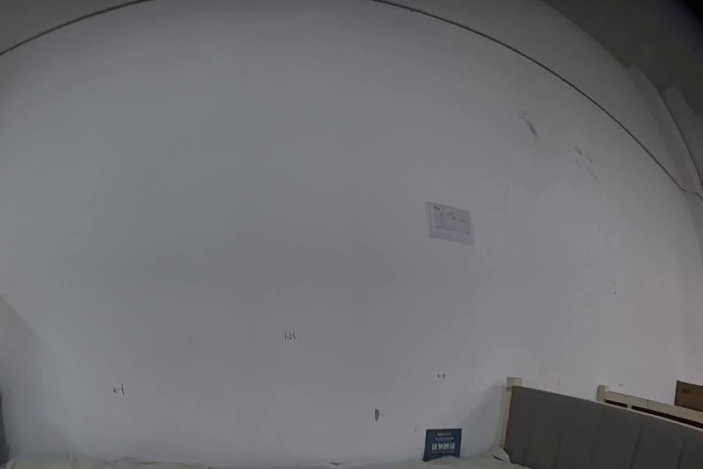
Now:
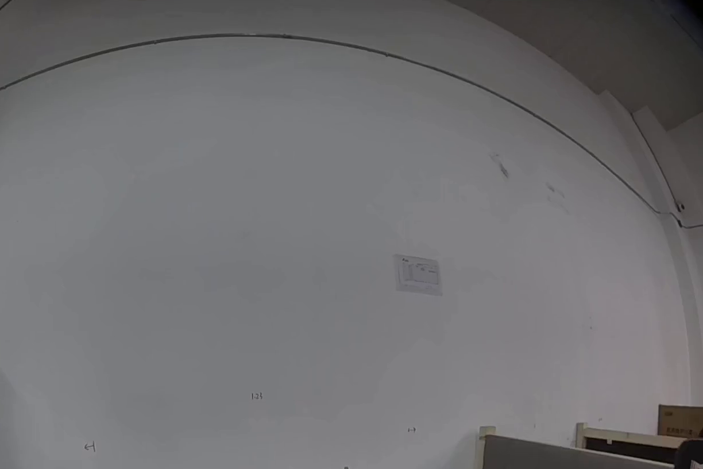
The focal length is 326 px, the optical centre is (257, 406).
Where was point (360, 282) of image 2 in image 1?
[392, 227]
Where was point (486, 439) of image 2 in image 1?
[513, 390]
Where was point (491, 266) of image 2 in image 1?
[520, 221]
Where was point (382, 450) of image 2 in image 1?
[412, 394]
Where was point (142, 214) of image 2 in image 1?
[168, 157]
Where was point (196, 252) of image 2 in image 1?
[226, 193]
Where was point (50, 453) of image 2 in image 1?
[77, 399]
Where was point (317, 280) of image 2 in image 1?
[349, 223]
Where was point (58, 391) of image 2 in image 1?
[84, 335]
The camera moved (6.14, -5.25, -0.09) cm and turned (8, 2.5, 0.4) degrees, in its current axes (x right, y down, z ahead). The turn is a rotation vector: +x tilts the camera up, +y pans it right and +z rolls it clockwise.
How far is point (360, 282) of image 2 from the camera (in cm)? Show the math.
Match in image 1: (392, 227)
Lens distortion: too large to triangulate
Depth by eye ≈ 116.2 cm
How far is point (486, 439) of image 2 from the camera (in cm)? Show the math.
Match in image 1: (513, 390)
Lens distortion: too large to triangulate
Depth by eye ≈ 109.5 cm
